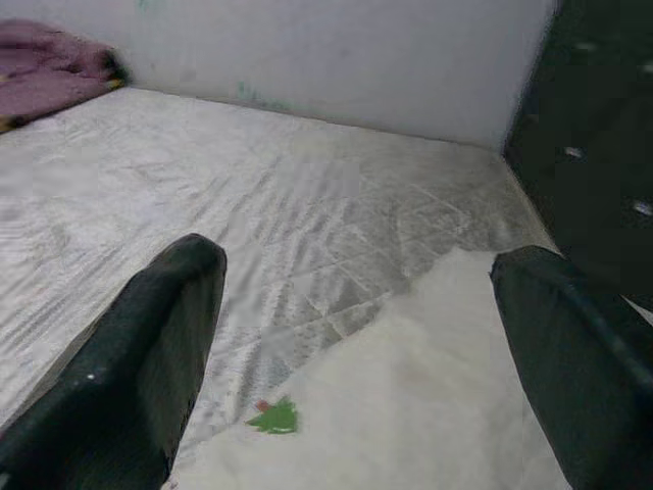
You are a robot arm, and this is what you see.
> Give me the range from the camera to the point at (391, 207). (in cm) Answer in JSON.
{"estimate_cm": 88.6}
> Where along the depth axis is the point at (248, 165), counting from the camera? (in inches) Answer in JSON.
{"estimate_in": 38.0}
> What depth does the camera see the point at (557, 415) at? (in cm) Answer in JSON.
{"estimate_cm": 7.8}
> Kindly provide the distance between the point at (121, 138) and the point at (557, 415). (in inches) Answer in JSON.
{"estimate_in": 44.0}
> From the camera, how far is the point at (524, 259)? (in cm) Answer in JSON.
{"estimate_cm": 9.1}
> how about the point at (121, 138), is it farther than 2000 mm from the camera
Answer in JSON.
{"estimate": false}
